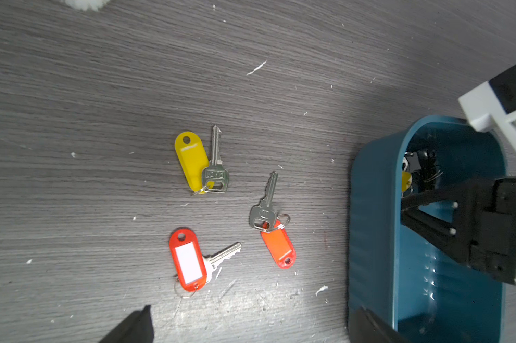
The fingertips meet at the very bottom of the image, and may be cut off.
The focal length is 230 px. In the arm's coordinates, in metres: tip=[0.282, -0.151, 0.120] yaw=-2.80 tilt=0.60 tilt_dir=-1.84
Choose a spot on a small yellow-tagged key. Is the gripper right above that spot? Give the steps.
Small yellow-tagged key: pixel (190, 150)
Where the gripper would land: (201, 262)
Offset right in the image ≈ -0.010 m
Offset up in the image ≈ 0.086 m
Image right, in the arm's axes = (cos(yaw), sin(yaw)) = (cos(-2.80), sin(-2.80)) = (-0.942, -0.335)
Image up, in the arm's axes = (-sin(yaw), cos(yaw)) = (0.335, -0.942)
Move = offset right × image right + offset up × image up = -0.010 × (-0.942, -0.335) + 0.086 × (0.335, -0.942) = (0.038, -0.078) m
Goal = tip + move = (0.282, -0.151) + (0.038, -0.078) = (0.320, -0.229) m
Distance to move = √(0.038² + (-0.078)²) = 0.087 m
Lined up (within 0.02 m)? 0.087 ≥ 0.02, so no
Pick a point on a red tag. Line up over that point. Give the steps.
Red tag: pixel (183, 242)
Where the gripper would land: (201, 262)
Offset right in the image ≈ -0.015 m
Offset up in the image ≈ 0.016 m
Image right, in the arm's axes = (cos(yaw), sin(yaw)) = (cos(-2.80), sin(-2.80)) = (-0.942, -0.335)
Image up, in the arm's axes = (-sin(yaw), cos(yaw)) = (0.335, -0.942)
Move = offset right × image right + offset up × image up = -0.015 × (-0.942, -0.335) + 0.016 × (0.335, -0.942) = (0.019, -0.010) m
Goal = tip + move = (0.282, -0.151) + (0.019, -0.010) = (0.301, -0.161) m
Distance to move = √(0.019² + (-0.010)²) = 0.021 m
Lined up before moving (within 0.02 m)? 0.021 ≥ 0.02, so no
